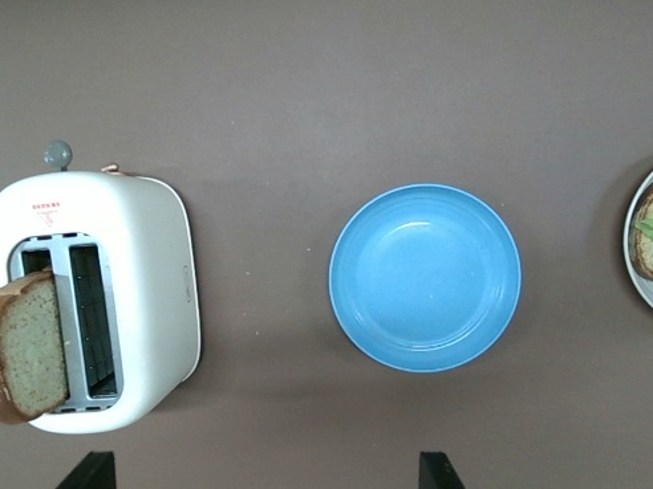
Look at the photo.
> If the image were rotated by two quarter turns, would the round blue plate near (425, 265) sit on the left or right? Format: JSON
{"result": "left"}
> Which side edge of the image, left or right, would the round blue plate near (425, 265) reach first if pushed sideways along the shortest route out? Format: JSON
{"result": "right"}
